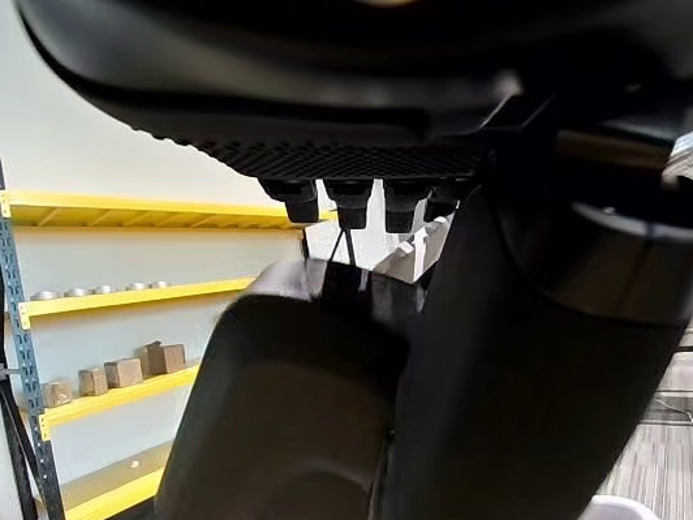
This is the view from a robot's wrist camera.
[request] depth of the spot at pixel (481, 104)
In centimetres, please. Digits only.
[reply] 5.8
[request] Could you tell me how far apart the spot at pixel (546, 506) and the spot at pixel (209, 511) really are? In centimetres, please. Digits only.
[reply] 11.0
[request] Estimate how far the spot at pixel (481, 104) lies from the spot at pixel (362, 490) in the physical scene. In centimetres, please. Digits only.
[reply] 11.3
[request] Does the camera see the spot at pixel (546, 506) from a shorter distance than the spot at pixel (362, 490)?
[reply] yep
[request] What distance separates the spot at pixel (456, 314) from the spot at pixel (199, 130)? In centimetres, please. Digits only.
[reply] 5.4
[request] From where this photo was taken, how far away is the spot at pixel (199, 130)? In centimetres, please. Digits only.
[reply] 6.9
